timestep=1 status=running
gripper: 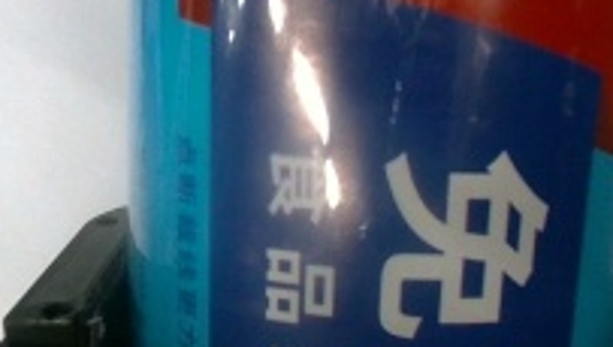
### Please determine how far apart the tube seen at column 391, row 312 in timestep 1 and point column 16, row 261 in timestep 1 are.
Approx. 15.0 centimeters

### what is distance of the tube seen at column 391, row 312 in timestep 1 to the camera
Approx. 5.6 centimeters

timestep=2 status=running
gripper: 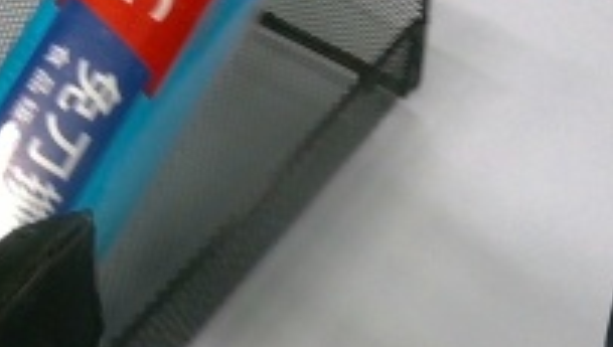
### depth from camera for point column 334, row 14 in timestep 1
Approx. 5.2 centimeters

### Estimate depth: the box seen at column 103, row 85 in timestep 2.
Approx. 17.9 centimeters

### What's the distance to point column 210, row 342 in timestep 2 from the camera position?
Approx. 25.6 centimeters

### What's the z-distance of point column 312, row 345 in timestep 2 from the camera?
Approx. 25.2 centimeters

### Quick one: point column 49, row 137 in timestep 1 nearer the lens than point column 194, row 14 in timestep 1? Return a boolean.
False

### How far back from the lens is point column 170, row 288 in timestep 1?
Approx. 6.2 centimeters

